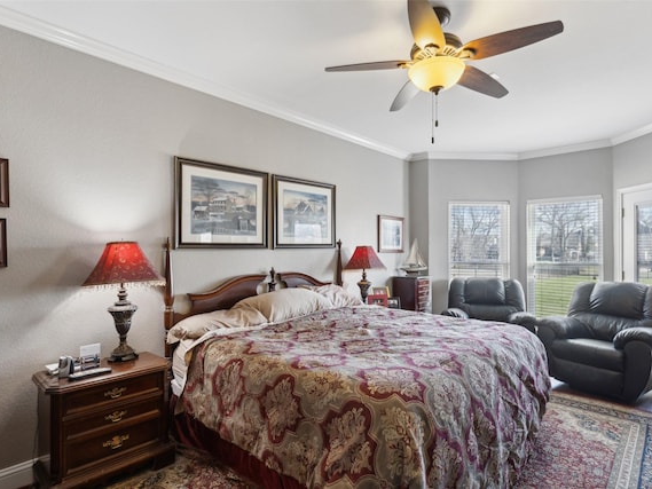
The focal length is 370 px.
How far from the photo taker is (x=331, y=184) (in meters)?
4.41

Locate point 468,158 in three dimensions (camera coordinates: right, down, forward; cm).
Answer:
(217, -131, 554)

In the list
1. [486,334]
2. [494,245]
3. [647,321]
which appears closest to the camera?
[486,334]

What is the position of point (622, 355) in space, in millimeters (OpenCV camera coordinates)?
(2716, 1015, 3264)

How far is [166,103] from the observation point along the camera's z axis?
305cm

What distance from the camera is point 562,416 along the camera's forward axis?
10.0 ft

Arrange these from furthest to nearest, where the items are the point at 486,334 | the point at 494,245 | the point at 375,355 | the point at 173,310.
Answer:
the point at 494,245 > the point at 173,310 > the point at 486,334 > the point at 375,355

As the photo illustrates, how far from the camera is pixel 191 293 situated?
10.3ft

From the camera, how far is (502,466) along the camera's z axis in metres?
1.91

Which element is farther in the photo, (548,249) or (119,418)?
(548,249)

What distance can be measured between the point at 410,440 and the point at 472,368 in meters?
0.68

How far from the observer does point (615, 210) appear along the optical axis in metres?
4.66

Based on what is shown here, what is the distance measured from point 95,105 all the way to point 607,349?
474 cm

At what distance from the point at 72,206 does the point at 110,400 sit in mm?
1304

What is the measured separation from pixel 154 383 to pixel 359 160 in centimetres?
349

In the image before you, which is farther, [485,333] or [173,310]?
[173,310]

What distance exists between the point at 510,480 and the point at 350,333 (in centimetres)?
127

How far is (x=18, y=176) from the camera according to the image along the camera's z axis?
2.38 m

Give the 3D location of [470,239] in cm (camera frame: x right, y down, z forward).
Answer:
(223, -7, 561)

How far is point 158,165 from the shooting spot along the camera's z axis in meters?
3.00

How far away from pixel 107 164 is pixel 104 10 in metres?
0.97

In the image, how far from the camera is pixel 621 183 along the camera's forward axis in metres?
4.58

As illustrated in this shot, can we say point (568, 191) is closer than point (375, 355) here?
No
